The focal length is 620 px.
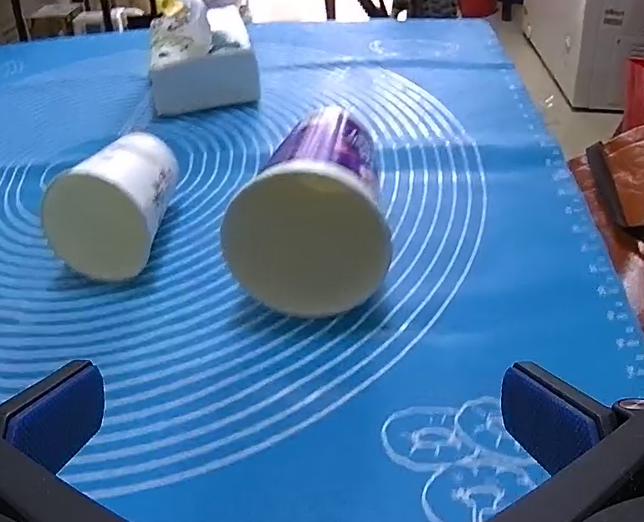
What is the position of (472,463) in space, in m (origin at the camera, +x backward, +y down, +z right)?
(-0.239, 0.083, 0.061)

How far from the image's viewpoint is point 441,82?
52.9cm

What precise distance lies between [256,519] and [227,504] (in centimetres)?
1.3

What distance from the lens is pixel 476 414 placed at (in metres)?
0.26

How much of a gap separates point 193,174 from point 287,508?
0.26 meters

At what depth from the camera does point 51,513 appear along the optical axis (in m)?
0.06

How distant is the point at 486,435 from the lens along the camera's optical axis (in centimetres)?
24.9

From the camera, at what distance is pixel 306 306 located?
30.6 centimetres

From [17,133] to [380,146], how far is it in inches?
12.54

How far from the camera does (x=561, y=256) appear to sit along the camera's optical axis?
337 millimetres

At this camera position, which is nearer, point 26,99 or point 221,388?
point 221,388

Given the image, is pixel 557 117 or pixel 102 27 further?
pixel 557 117

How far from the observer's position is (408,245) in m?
0.35

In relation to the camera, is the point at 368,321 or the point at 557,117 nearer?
the point at 368,321

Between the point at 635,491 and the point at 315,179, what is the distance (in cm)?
21.4

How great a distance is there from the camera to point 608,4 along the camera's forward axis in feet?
4.13

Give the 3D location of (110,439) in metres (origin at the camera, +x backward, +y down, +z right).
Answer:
(-0.256, 0.079, -0.092)

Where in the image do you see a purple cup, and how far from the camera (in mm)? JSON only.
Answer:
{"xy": [314, 216], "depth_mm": 280}

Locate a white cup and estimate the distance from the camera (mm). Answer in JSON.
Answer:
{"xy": [114, 205], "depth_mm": 310}
